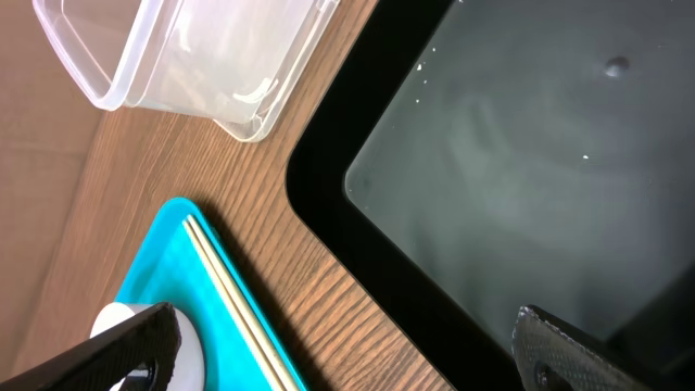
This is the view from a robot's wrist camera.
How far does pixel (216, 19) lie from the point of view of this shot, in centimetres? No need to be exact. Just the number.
20
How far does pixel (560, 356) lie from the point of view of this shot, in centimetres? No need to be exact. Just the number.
7
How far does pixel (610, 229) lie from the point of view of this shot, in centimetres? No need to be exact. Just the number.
14
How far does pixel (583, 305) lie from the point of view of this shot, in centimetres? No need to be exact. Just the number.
15
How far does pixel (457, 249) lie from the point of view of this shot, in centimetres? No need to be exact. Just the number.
18
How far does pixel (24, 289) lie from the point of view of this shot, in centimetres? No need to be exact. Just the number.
53
